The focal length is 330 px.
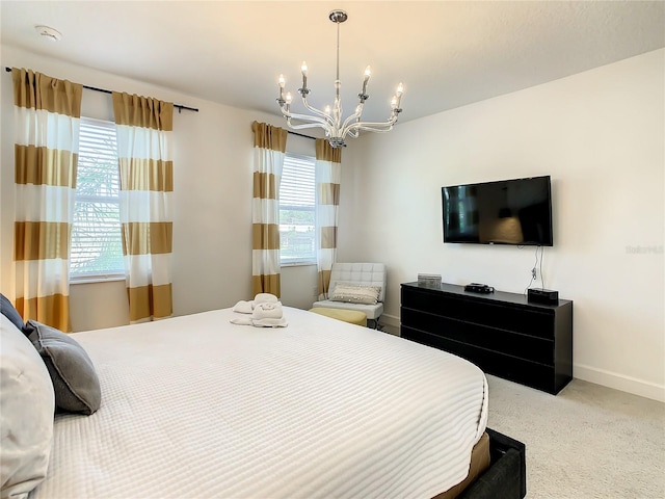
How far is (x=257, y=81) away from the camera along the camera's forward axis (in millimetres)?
3043

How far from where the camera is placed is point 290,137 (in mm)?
4129

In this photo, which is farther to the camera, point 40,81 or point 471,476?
point 40,81

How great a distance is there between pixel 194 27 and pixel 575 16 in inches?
98.5

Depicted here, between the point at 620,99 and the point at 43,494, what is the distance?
3.99 metres

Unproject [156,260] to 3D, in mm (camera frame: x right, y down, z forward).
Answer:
(-1659, 103, 3086)

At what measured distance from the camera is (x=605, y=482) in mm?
1692

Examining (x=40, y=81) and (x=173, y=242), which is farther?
(x=173, y=242)

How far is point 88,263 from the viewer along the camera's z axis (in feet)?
9.43

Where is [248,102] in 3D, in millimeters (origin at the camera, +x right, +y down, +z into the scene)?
(-904, -1589, 3541)

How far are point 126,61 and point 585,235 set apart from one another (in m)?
4.16

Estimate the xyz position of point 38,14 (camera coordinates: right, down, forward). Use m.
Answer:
(-1.89, -1.52, 2.11)

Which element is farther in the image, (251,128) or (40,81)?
(251,128)

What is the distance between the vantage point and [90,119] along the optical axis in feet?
9.28

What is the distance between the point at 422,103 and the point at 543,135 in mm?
1227

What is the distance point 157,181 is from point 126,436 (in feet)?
8.59

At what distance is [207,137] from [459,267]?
123 inches

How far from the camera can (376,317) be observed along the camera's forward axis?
3.80 m

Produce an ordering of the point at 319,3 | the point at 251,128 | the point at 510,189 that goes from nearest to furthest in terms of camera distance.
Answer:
the point at 319,3
the point at 510,189
the point at 251,128

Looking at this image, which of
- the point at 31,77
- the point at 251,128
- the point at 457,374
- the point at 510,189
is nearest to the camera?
the point at 457,374

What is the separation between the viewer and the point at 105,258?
9.70 feet

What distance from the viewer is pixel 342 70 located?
280 centimetres

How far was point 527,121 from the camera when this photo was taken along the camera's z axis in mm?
3170
